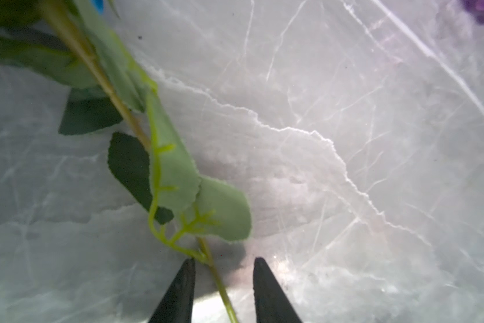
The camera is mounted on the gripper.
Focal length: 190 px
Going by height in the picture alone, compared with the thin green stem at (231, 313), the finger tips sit higher.
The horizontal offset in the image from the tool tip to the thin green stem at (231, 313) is 0.4 centimetres right.
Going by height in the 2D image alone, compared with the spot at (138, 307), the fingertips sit higher.
